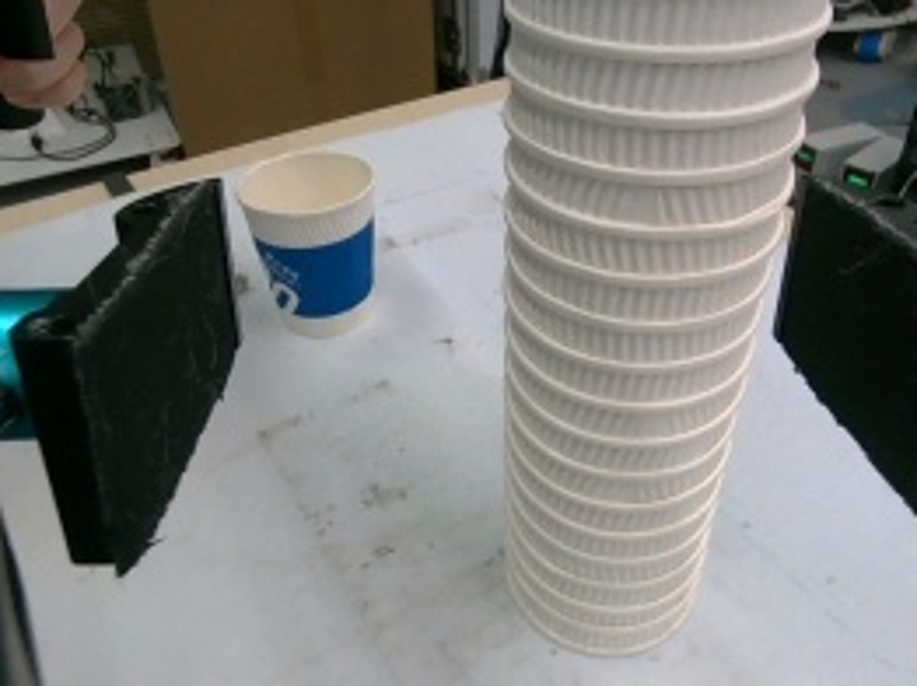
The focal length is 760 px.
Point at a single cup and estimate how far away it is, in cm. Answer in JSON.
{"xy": [309, 243], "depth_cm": 41.5}
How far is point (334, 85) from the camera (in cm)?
209.9
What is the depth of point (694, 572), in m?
0.282
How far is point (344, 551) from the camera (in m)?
0.333
